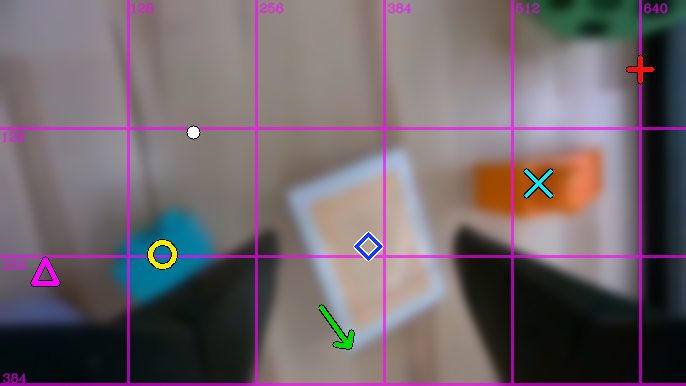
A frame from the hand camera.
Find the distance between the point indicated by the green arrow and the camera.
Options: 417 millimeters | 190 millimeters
190 millimeters
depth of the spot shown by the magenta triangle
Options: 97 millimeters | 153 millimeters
153 millimeters
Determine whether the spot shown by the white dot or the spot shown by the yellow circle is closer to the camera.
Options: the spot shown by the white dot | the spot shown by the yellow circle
the spot shown by the yellow circle
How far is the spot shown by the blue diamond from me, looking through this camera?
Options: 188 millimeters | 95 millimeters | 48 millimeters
188 millimeters
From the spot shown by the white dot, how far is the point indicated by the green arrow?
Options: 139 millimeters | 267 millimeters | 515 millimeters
139 millimeters
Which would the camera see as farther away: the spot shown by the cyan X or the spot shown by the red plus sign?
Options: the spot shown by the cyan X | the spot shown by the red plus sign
the spot shown by the red plus sign
